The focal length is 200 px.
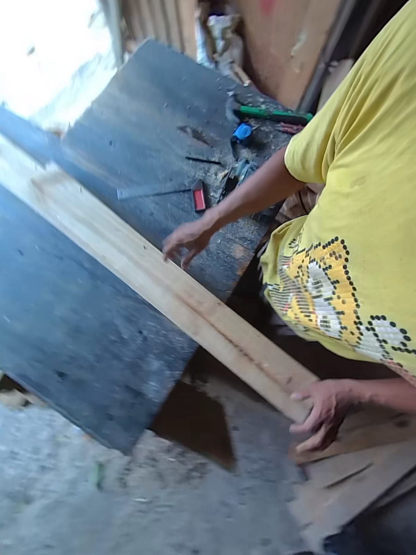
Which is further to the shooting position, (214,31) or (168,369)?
(214,31)

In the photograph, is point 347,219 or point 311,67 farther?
point 311,67

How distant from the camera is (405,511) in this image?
1177 mm

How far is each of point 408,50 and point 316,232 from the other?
0.170 m

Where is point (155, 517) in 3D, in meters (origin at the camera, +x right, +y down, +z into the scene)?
(-0.315, 1.439, 1.219)

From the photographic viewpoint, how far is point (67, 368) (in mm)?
628

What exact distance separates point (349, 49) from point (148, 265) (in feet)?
5.092

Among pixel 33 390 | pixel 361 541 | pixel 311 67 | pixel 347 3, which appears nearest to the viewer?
pixel 33 390

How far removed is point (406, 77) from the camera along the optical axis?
0.157 meters

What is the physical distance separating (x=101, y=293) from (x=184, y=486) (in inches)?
53.97

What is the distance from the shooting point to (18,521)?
119.7cm

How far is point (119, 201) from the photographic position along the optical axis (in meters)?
0.722

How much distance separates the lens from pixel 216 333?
0.596 meters

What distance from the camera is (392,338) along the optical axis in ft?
0.715

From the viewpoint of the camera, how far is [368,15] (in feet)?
3.196

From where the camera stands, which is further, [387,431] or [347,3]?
[387,431]

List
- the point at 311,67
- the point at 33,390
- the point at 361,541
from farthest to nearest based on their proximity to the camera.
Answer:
the point at 311,67
the point at 361,541
the point at 33,390

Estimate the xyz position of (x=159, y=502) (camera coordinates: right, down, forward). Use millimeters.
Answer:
(-294, 1361, 1232)

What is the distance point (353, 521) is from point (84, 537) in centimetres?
150.1

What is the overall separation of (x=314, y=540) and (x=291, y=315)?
1620 millimetres

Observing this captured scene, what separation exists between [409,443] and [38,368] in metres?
1.938

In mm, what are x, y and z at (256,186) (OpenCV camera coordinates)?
(103, -196, 438)

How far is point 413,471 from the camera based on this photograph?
1193 mm
